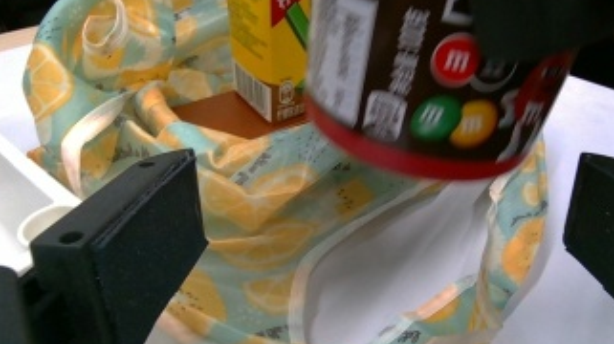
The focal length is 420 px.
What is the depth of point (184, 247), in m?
0.084
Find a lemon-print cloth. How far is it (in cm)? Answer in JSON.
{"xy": [131, 58], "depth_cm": 19.1}
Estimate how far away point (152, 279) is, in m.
0.074
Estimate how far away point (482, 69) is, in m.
0.076
